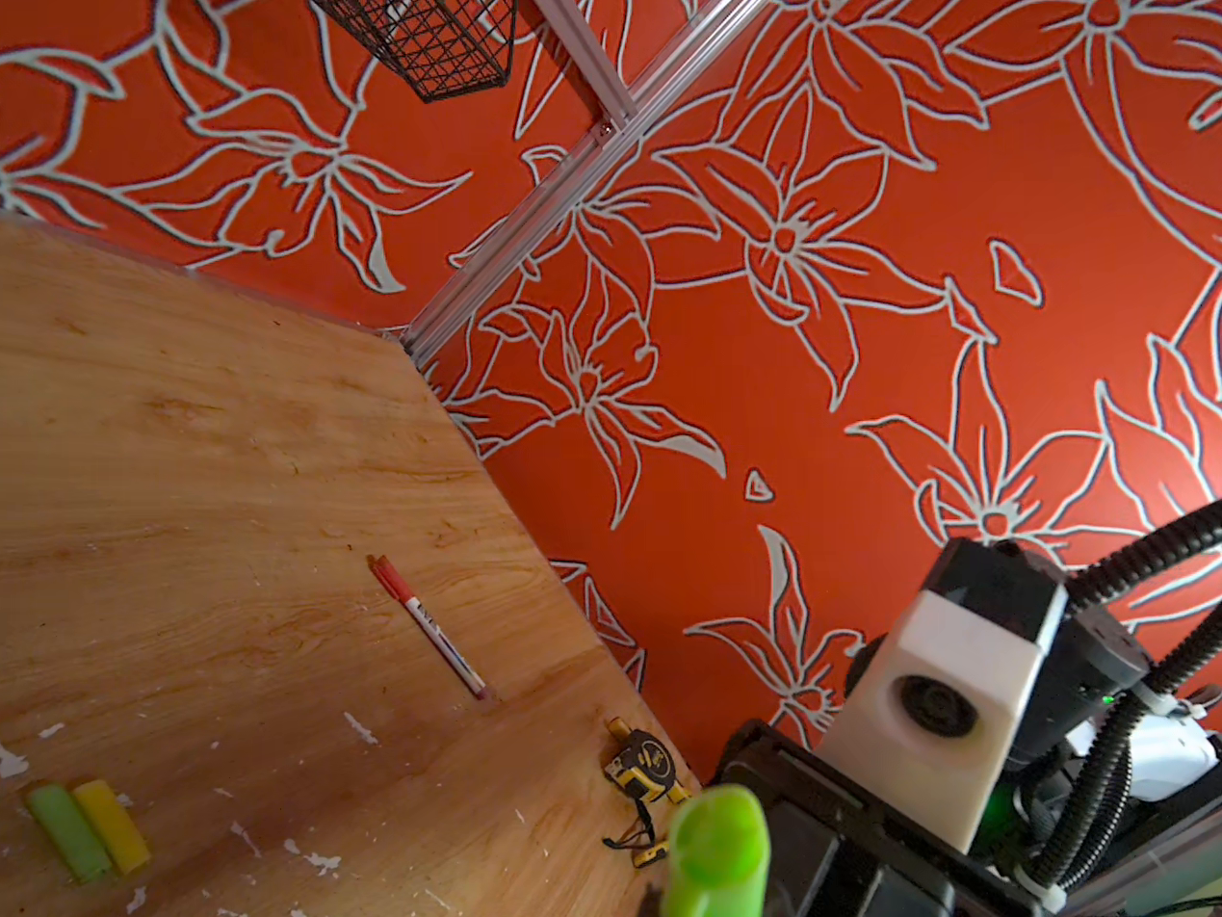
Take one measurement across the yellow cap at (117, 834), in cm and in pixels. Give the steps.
Actual size ≈ 4.5 cm
Edges: (86, 781), (139, 871)
Apparent size = √((139 - 86)² + (871 - 781)²) = 104 px
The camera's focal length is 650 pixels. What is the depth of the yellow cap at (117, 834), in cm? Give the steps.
Distance = focal length × actual size / apparent size = 650 × 4.5 / 104 = 28.1 cm
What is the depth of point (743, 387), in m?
0.817
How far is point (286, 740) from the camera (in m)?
0.391
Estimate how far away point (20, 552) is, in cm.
33.3
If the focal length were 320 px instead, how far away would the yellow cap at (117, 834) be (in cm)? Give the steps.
Distance = focal length × actual size / apparent size = 320 × 4.5 / 104 = 13.8 cm
